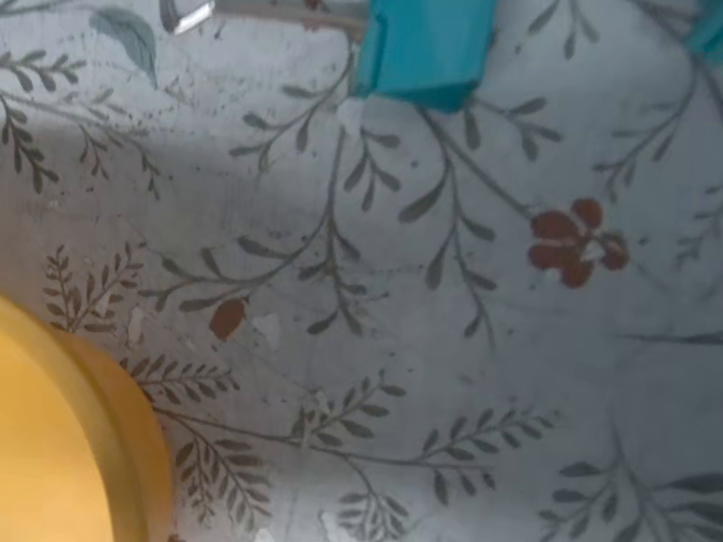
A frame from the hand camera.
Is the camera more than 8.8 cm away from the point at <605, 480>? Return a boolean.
True
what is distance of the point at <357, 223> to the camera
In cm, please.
Roughly 17.1 cm
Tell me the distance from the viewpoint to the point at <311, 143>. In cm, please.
Roughly 17.3 cm
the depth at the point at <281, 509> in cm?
Roughly 16.3 cm
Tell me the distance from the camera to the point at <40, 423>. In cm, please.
Roughly 15.8 cm
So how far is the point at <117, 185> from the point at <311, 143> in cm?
Roughly 5.3 cm
